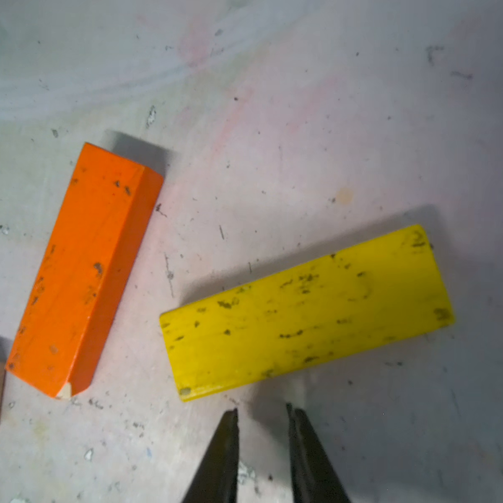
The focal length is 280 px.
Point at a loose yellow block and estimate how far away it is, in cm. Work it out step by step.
Position in the image: (307, 310)
Opposite edges: (170, 362), (439, 272)
Size in pixels = √((439 − 170)² + (362 − 272)²) = 284 px
Physical size ≈ 9.0 cm
Depth = focal length × physical size / size in pixels = 280 × 9.0 / 284 = 8.9 cm
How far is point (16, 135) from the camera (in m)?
0.14
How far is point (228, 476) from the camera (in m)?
0.07
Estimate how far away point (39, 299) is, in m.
0.11
